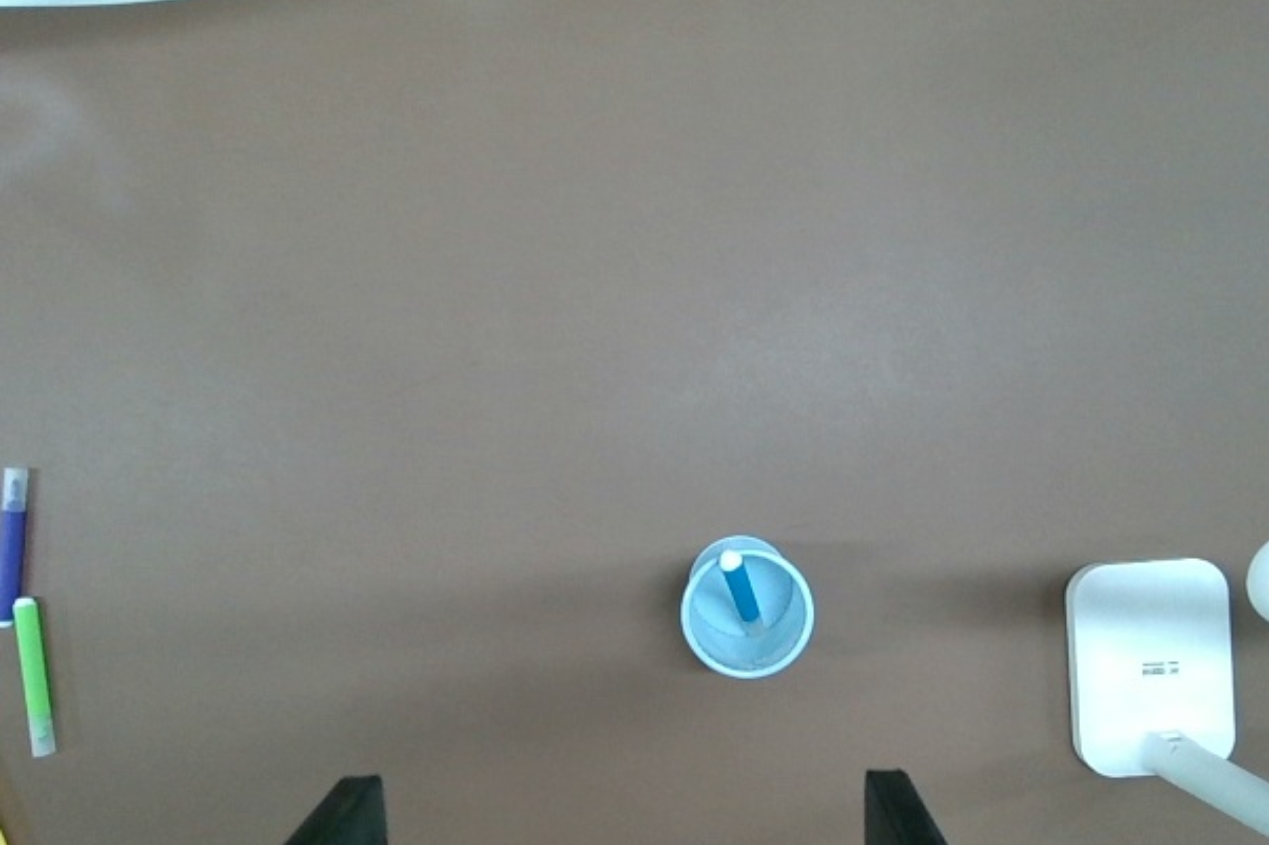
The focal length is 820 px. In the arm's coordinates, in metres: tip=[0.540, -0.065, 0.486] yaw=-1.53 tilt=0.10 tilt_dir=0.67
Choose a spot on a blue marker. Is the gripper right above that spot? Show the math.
Blue marker: pixel (732, 563)
Spot straight below the gripper: (697, 545)
Error right in the picture ≈ 0.027 m
Error up in the picture ≈ -0.002 m
Picture right, in the arm's axes = (cos(yaw), sin(yaw)) = (cos(-1.53), sin(-1.53)) = (0.041, -0.999)
Picture up, in the arm's axes = (-sin(yaw), cos(yaw)) = (0.999, 0.041)
Move = error right × picture right + error up × picture up = 0.027 × (0.041, -0.999) + (-0.002) × (0.999, 0.041) = (-0.001, -0.027) m
Goal = tip + move = (0.540, -0.065) + (-0.001, -0.027) = (0.539, -0.092) m
Distance to move = √((-0.001)² + (-0.027)²) = 0.027 m
Lined up (within 0.02 m)? 0.027 ≥ 0.02, so no
